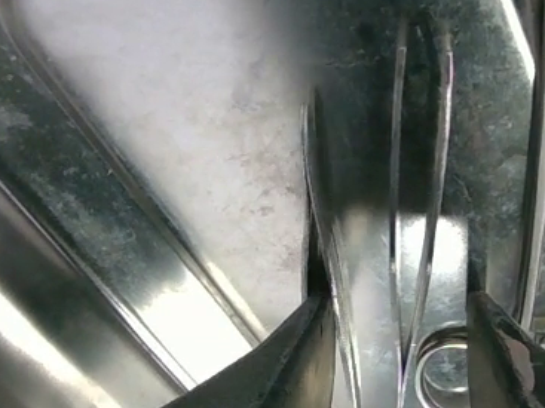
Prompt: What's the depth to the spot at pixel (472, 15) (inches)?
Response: 4.4 in

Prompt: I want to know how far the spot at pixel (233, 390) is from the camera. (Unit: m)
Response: 0.090 m

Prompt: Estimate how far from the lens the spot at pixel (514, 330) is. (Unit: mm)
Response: 107 mm

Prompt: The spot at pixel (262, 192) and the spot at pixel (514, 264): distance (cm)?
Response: 5.8 cm

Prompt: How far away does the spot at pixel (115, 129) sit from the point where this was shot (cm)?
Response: 14.2 cm

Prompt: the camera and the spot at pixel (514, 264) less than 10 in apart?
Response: yes

